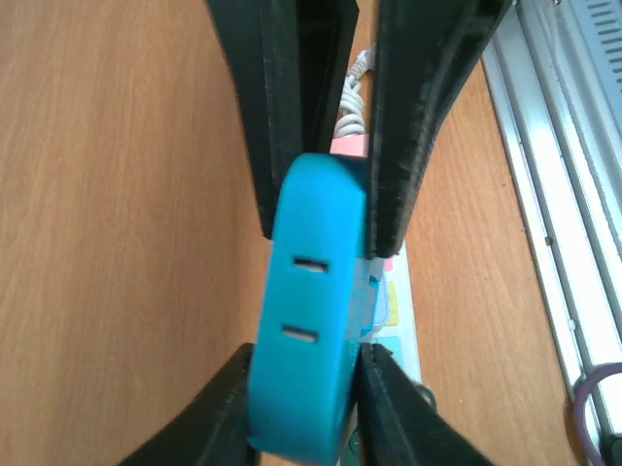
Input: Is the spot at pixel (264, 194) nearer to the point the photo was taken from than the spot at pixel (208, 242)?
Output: yes
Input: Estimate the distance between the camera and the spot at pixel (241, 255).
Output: 35.8 centimetres
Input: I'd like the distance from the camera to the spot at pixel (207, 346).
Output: 33.7 centimetres
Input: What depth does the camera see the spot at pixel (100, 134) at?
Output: 44.1 centimetres
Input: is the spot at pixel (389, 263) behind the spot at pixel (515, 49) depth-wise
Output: no
